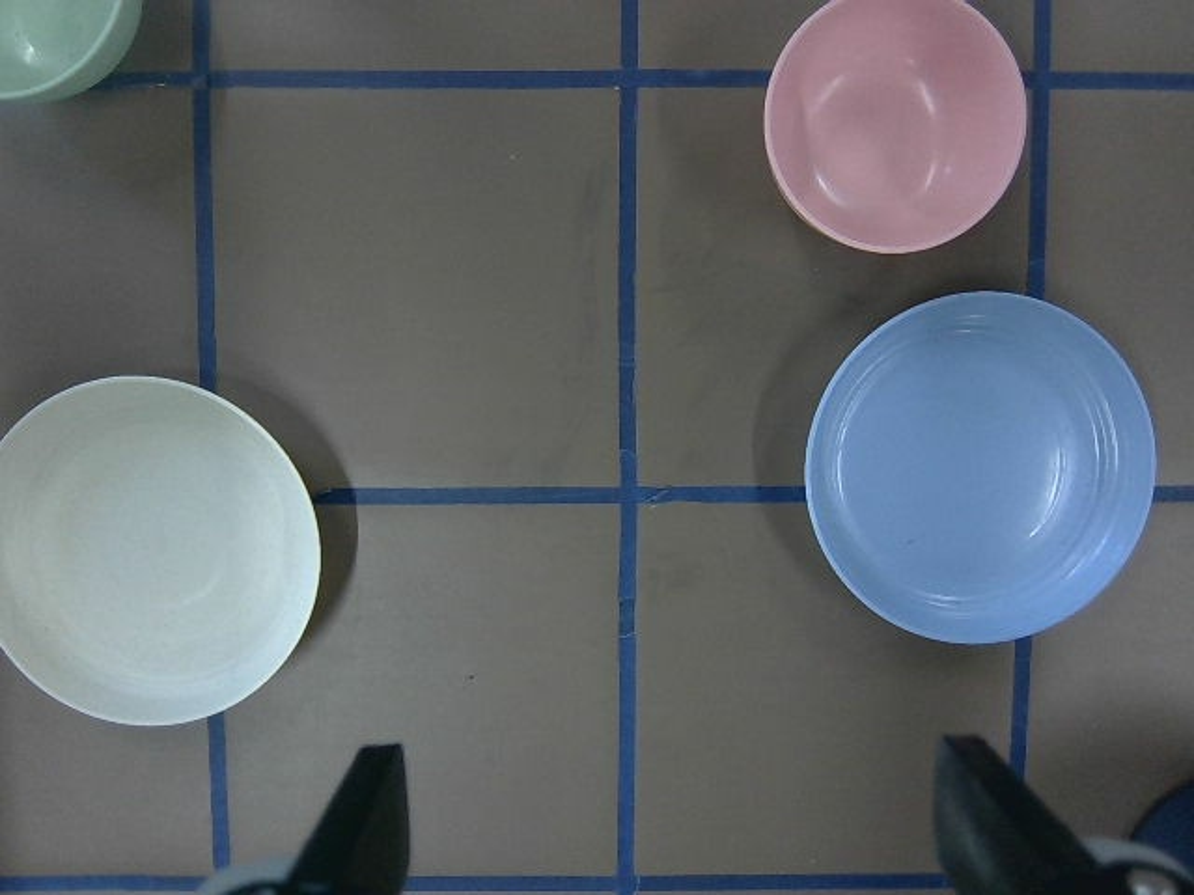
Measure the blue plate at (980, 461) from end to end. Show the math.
Actual size ≈ 20.1 cm
Edge pixels: (980, 293), (980, 642)
Apparent size = 642 − 293 = 349 px
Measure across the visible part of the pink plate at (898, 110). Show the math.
Actual size ≈ 13.4 cm
Edge pixels: (765, 126), (1025, 126)
Apparent size = 1025 − 765 = 260 px
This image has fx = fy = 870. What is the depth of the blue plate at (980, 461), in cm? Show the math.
Depth = focal length × actual size / apparent size = 870 × 20.1 / 349 = 50.1 cm
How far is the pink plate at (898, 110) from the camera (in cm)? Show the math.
Depth = focal length × actual size / apparent size = 870 × 13.4 / 260 = 44.8 cm
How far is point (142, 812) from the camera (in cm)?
52.7
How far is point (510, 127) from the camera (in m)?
0.499
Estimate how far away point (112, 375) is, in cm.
50.8
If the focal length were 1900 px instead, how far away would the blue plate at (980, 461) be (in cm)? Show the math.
Depth = focal length × actual size / apparent size = 1900 × 20.1 / 349 = 109.4 cm
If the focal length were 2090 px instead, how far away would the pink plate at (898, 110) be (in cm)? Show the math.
Depth = focal length × actual size / apparent size = 2090 × 13.4 / 260 = 107.7 cm
